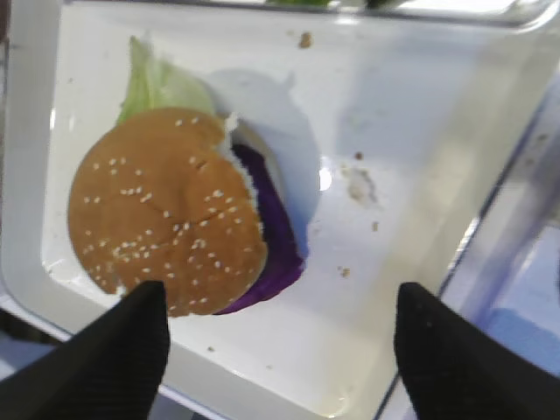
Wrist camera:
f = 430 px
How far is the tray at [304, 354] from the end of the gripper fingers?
Approx. 5.7 in

